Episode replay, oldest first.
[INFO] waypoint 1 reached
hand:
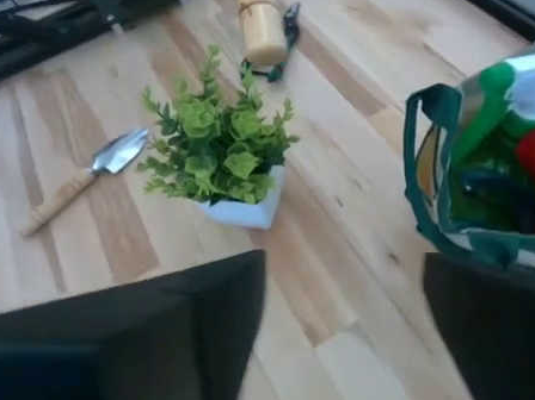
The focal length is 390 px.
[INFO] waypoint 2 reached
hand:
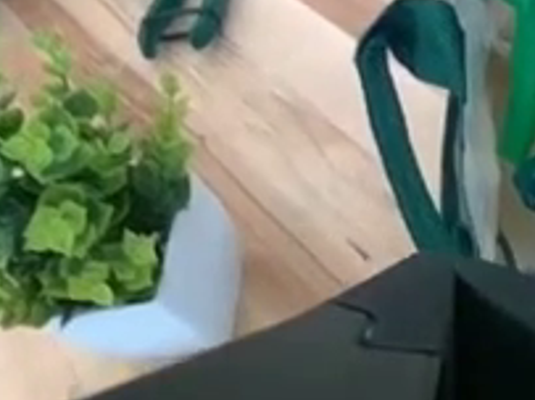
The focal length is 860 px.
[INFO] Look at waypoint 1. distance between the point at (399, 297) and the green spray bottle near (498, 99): 17.9 cm
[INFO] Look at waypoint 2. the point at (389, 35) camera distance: 24.9 cm
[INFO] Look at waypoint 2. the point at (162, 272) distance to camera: 33.7 cm
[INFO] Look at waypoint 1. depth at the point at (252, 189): 29.0 cm
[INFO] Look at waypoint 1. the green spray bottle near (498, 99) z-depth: 22.4 cm
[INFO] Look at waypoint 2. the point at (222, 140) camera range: 47.0 cm
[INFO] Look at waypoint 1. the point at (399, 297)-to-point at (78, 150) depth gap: 17.1 cm
